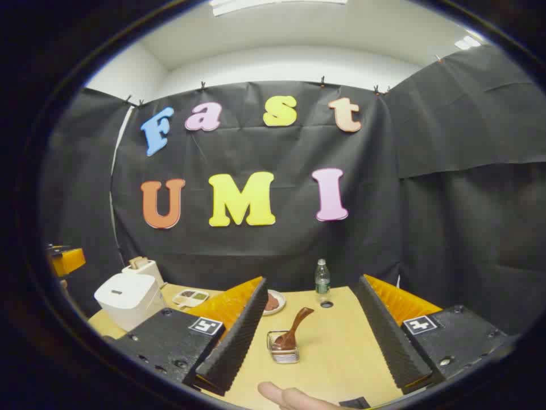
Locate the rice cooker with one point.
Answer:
[129, 299]

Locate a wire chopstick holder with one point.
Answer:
[284,346]

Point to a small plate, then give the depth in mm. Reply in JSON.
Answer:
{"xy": [273, 302], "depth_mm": 681}

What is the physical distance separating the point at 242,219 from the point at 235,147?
0.445 m

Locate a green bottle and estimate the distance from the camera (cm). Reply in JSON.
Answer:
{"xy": [322, 281], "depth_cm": 65.5}

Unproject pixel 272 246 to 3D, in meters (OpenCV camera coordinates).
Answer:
(-0.006, 0.234, 0.905)

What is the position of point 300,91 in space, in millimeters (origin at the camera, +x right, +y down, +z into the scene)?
(136, -853, 989)

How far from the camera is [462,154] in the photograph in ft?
1.396

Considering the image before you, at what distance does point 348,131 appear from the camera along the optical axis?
0.943 meters

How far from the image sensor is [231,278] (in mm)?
906

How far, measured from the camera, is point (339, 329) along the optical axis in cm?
45.4

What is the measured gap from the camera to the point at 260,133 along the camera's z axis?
0.972 meters

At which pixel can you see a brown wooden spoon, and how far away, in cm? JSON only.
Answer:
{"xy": [294, 326], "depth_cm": 37.6}

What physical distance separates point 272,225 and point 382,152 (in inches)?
30.90

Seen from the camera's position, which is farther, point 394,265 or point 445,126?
point 394,265

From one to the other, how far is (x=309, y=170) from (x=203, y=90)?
1.010 metres

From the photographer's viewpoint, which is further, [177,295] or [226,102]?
[226,102]

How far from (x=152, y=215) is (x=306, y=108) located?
1181 mm

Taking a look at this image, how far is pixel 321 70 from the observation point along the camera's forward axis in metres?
1.034

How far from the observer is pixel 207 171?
0.959m

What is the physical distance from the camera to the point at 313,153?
943 millimetres
